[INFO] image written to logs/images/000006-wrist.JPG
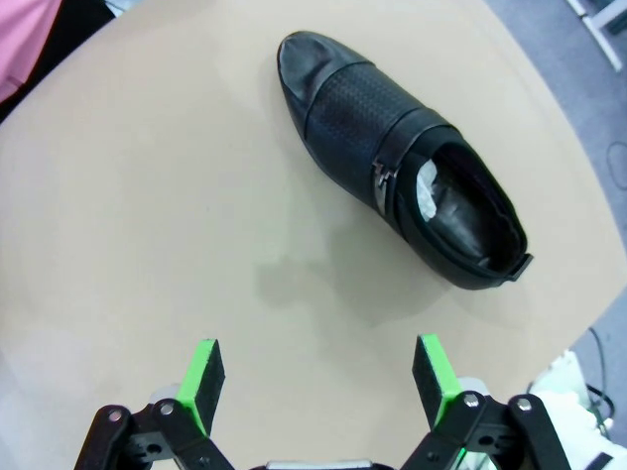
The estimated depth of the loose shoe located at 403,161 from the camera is 9 inches.
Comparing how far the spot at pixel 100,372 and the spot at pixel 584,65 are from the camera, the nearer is the spot at pixel 100,372.
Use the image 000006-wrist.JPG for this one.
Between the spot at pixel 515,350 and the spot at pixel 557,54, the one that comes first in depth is the spot at pixel 515,350.
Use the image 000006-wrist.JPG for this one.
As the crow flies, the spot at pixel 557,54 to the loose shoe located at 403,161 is 65 inches.
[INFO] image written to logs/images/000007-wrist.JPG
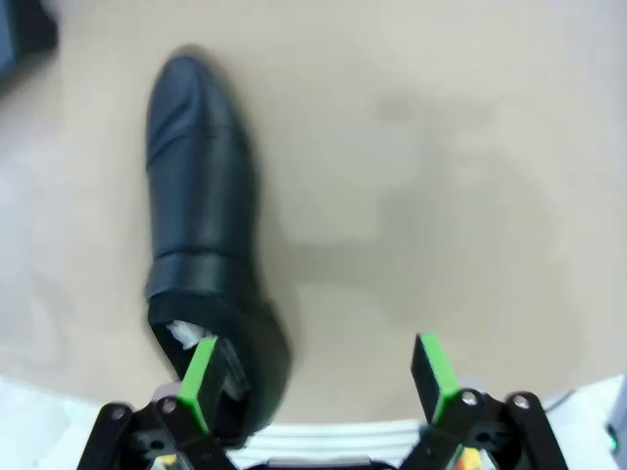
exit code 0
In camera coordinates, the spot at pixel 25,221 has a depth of 12 inches.
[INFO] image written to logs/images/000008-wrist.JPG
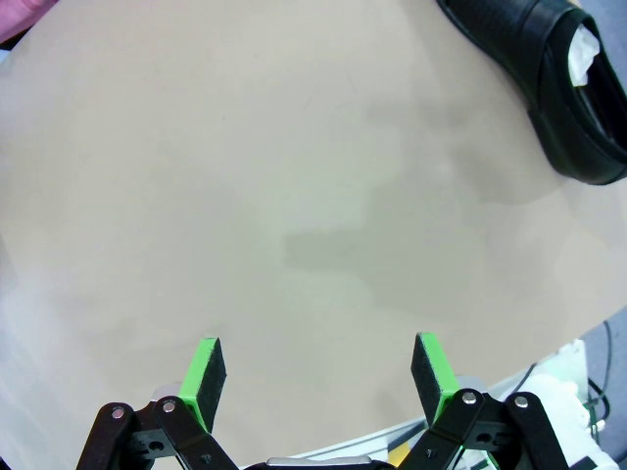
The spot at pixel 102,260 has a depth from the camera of 13 inches.
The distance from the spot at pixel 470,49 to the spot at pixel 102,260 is 16 inches.
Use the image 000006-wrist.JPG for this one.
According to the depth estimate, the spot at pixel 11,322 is 12 inches from the camera.
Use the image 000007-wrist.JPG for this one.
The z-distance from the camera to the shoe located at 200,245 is 8 inches.
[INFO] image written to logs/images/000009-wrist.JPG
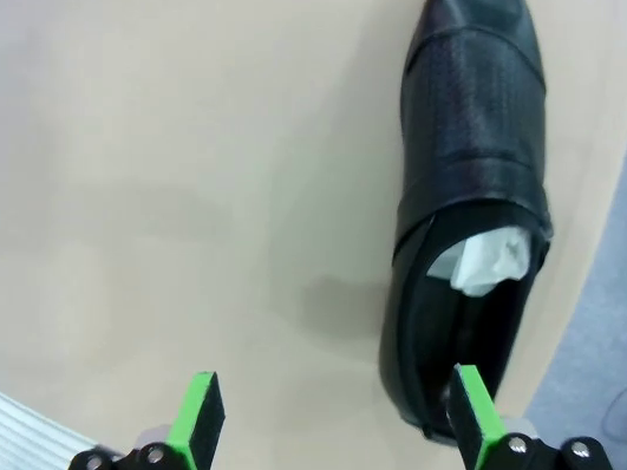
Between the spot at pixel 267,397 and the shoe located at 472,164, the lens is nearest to the shoe located at 472,164.
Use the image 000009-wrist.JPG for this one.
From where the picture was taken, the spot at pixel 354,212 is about 10 inches away.
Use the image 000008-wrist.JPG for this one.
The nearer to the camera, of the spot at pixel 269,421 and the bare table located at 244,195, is the bare table located at 244,195.
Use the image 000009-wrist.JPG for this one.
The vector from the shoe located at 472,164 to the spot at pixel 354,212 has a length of 4 inches.
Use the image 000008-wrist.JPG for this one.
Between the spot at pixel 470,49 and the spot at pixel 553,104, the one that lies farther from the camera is the spot at pixel 470,49.
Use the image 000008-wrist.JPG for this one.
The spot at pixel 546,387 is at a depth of 16 inches.
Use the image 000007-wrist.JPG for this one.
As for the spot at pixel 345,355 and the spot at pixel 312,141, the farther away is the spot at pixel 345,355.
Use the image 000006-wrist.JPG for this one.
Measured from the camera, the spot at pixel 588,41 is 48 inches away.
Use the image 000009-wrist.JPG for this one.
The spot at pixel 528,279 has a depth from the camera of 7 inches.
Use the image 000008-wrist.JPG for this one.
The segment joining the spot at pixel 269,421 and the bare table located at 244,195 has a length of 9 inches.
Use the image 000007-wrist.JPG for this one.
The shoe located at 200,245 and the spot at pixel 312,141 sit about 4 inches from each other.
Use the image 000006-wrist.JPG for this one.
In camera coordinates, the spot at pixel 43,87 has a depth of 12 inches.
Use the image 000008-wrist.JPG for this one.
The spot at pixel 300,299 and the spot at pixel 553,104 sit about 10 inches from each other.
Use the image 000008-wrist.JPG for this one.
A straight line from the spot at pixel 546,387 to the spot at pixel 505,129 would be 15 inches long.
